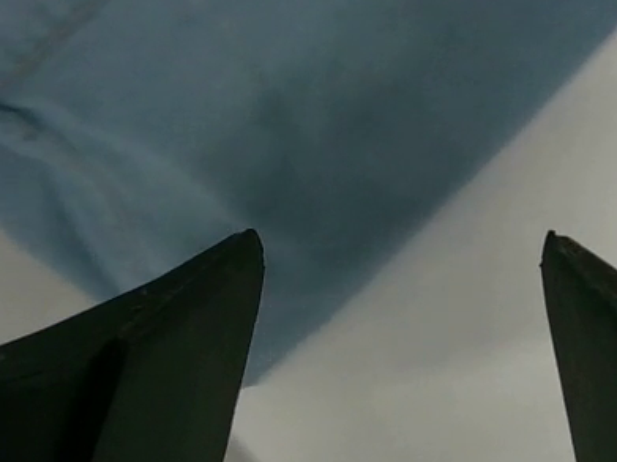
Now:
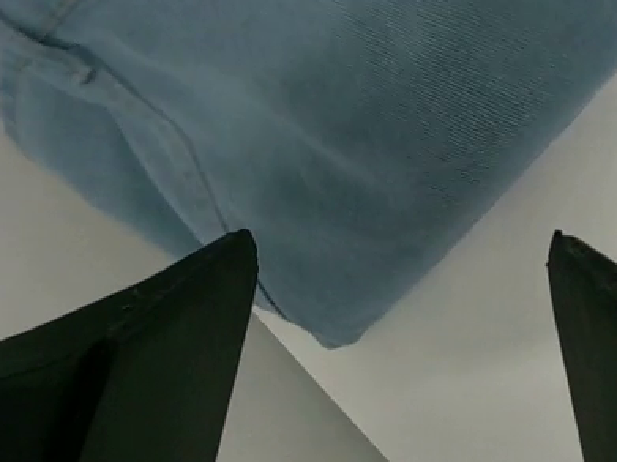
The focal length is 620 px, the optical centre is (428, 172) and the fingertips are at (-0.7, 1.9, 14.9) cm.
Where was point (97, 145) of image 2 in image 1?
[27, 196]
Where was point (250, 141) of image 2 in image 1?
[175, 204]
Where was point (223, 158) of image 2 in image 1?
[148, 216]
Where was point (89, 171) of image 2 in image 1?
[20, 217]
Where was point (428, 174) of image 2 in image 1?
[335, 230]
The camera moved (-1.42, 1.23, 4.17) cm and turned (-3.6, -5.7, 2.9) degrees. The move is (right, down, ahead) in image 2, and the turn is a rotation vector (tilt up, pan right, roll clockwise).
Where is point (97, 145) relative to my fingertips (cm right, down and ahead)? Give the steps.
Same point in image 1: (27, 196)
Lens distortion: small
With the camera's turn undone = (27, 196) rotated by (3.6, 5.7, -2.9) degrees = (111, 174)
Disparity in y = 174 - 145 = 29 px
Pixels from centre = 174 - 172 = 2 px
Depth = (focal length * move down - pixels from centre * move ahead) / disparity = (620 * 1.23 - 2 * 4.17) / 29 = (762.6 - 8.34) / 29 = 754.26 / 29 = 26.0 cm
Right of the camera = (x - centre x) * depth / focal length = (97 - 428) * 26.0 / 620 = -13.9 cm
Down from the camera = (y - centre y) * depth / focal length = (145 - 172) * 26.0 / 620 = -1.1 cm
From the fingertips = (right, down, depth) - fingertips = (-13.9, -1.1, 26.0) - (-0.7, 1.9, 14.9) = (-13.2, -3.0, 11.1) cm
Between the fingers? no
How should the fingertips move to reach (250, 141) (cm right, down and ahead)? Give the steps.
Same point in image 1: (175, 204)
Lens distortion: small
With the camera's turn undone = (175, 204) rotated by (3.6, 5.7, -2.9) degrees = (246, 175)
Disparity in y = 175 - 141 = 34 px
Pixels from centre = 175 - 172 = 3 px
Depth = (focal length * move down - pixels from centre * move ahead) / disparity = (620 * 1.23 - 3 * 4.17) / 34 = (762.6 - 12.51) / 34 = 750.09 / 34 = 22.1 cm
Right of the camera = (x - centre x) * depth / focal length = (250 - 428) * 22.1 / 620 = -6.3 cm
Down from the camera = (y - centre y) * depth / focal length = (141 - 172) * 22.1 / 620 = -1.1 cm
From the fingertips = (right, down, depth) - fingertips = (-6.3, -1.1, 22.1) - (-0.7, 1.9, 14.9) = (-5.6, -3.0, 7.2) cm
Between the fingers? no
